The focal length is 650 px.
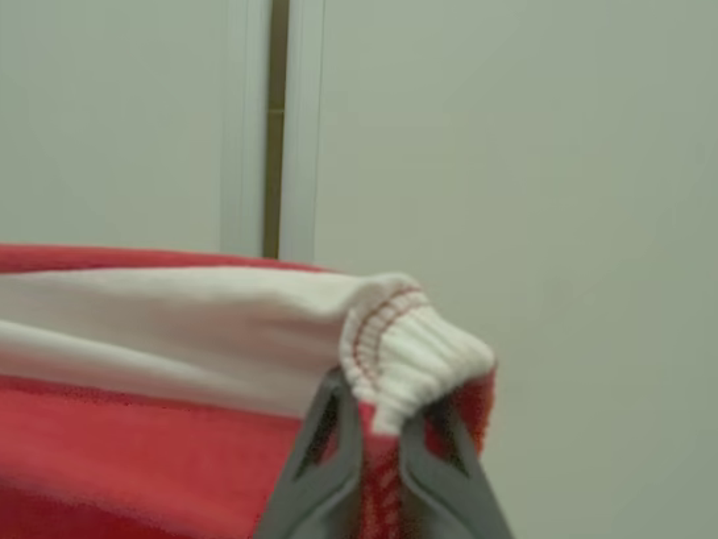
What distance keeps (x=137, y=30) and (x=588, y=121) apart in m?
0.38

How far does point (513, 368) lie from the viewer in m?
0.54

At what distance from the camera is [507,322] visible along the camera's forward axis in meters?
0.55

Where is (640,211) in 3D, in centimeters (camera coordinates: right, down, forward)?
(23.2, -4.6, 53.9)

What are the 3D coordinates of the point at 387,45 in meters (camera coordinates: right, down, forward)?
(0.025, -0.187, 0.567)

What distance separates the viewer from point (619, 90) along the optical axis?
545 millimetres

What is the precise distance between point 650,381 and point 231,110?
16.41 inches

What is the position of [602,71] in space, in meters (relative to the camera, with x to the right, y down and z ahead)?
(0.200, -0.160, 0.547)

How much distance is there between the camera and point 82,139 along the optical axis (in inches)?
22.60

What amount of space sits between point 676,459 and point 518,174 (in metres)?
0.27

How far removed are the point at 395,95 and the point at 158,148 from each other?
0.676ft

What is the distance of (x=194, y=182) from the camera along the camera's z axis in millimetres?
562

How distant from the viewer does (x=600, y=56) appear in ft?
1.80

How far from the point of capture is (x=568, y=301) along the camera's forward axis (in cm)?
54.2

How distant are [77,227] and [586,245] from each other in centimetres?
43.5

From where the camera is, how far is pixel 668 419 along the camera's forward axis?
1.744 ft

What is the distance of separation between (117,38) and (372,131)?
23.0 centimetres

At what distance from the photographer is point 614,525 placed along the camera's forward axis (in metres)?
0.53
